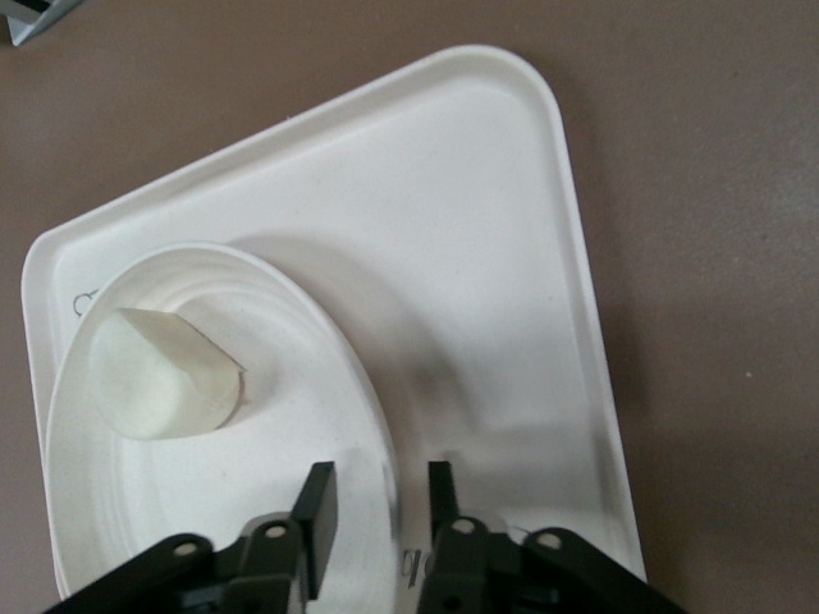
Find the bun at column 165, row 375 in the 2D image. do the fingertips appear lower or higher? lower
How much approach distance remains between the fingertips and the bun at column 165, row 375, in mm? about 25 millimetres
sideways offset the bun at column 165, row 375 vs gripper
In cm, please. left 8.1 centimetres
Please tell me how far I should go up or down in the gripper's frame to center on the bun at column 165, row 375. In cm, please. up 3.2 centimetres
